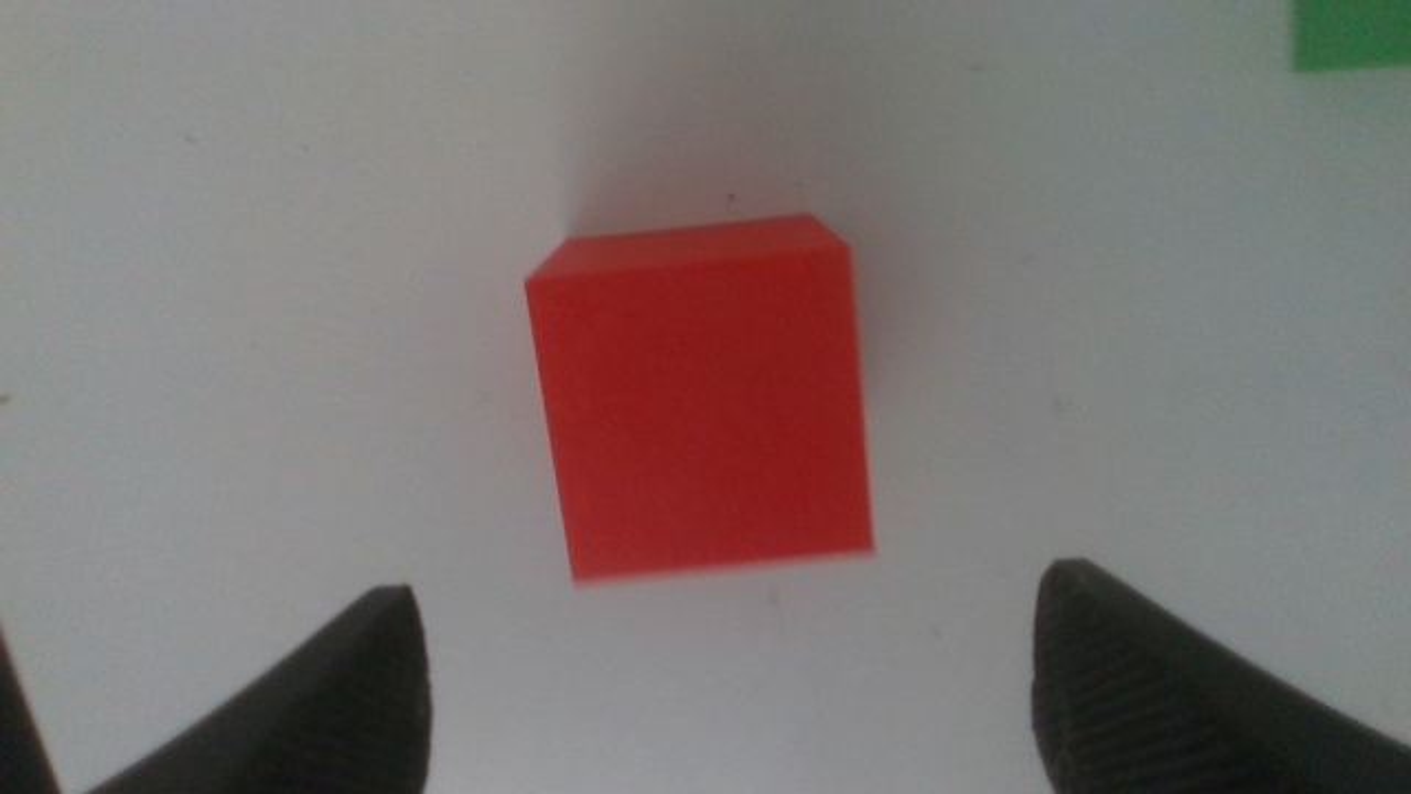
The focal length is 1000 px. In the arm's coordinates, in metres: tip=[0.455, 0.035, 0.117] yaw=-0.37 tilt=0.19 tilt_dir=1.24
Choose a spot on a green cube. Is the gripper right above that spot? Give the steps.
Green cube: pixel (1348, 34)
Where the gripper would land: (741, 553)
Offset right in the image ≈ 0.113 m
Offset up in the image ≈ 0.076 m
Image right, in the arm's axes = (cos(yaw), sin(yaw)) = (cos(-0.37), sin(-0.37)) = (0.932, -0.362)
Image up, in the arm's axes = (-sin(yaw), cos(yaw)) = (0.362, 0.932)
Move = offset right · image right + offset up · image up = 0.113 · (0.932, -0.362) + 0.076 · (0.362, 0.932) = (0.133, 0.030) m
Target = tip + move = (0.455, 0.035) + (0.133, 0.030) = (0.588, 0.065) m
Length of the move = √(0.133² + 0.030²) = 0.136 m
Lined up (within 0.02 m)? 0.136 ≥ 0.02, so no
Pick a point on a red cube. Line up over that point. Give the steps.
Red cube: pixel (704, 398)
Where the gripper would land: (741, 553)
Offset right in the image ≈ -0.005 m
Offset up in the image ≈ 0.024 m
Image right, in the arm's axes = (cos(yaw), sin(yaw)) = (cos(-0.37), sin(-0.37)) = (0.932, -0.362)
Image up, in the arm's axes = (-sin(yaw), cos(yaw)) = (0.362, 0.932)
Move = offset right · image right + offset up · image up = -0.005 · (0.932, -0.362) + 0.024 · (0.362, 0.932) = (0.004, 0.024) m
Target = tip + move = (0.455, 0.035) + (0.004, 0.024) = (0.459, 0.059) m
Length of the move = √(0.004² + 0.024²) = 0.024 m
Lined up already (within 0.02 m)? 0.024 ≥ 0.02, so no
